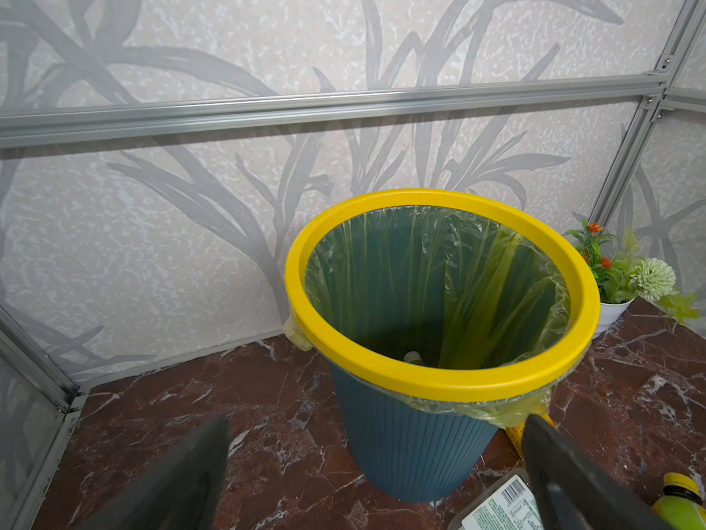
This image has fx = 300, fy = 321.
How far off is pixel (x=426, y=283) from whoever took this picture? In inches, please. roughly 16.9 inches
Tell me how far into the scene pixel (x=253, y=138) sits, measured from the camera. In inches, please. roughly 17.6 inches
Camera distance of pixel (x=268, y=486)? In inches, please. roughly 16.1 inches
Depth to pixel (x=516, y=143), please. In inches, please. roughly 22.4 inches
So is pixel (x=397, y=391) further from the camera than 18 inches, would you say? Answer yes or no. no
